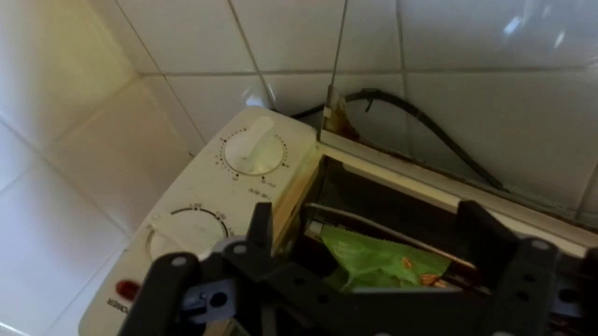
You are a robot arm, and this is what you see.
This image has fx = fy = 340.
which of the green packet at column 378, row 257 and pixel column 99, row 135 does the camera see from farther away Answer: Pixel column 99, row 135.
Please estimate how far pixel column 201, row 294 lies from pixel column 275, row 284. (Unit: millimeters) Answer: 32 millimeters.
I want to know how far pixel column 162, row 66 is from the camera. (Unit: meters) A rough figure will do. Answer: 0.30 meters.
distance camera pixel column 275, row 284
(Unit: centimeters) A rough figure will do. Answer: 9 centimeters.
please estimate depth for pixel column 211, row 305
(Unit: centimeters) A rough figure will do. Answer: 11 centimeters.
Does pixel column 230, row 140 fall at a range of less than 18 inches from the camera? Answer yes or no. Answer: Yes.
